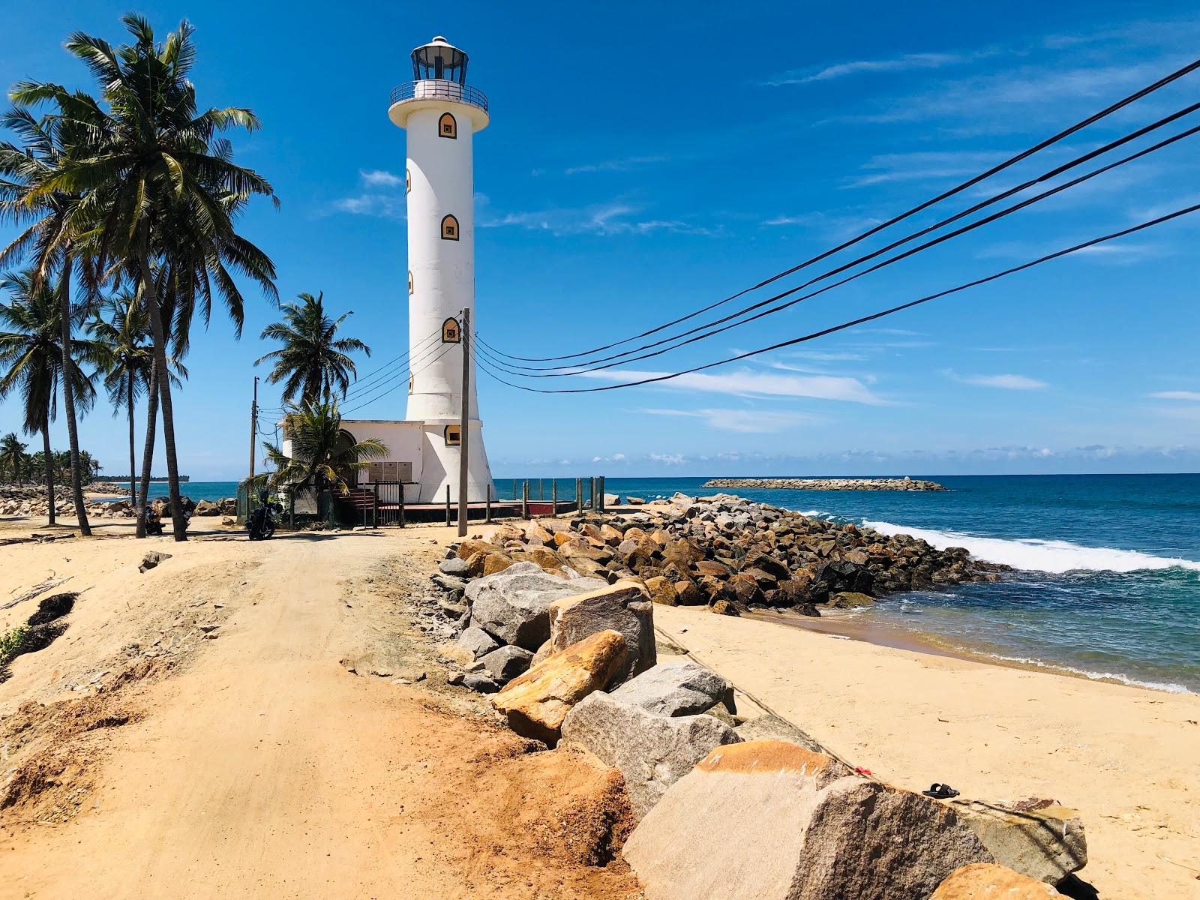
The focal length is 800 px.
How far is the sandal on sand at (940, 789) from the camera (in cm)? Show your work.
Opposite edges: (922, 791), (958, 794)
Real span ≈ 29.6 cm
Apparent span = √((958 - 922)² + (794 - 791)²) = 36 px
Distance from the camera = focal length × real span / apparent span = 800 × 29.6 / 36 = 657.8 cm
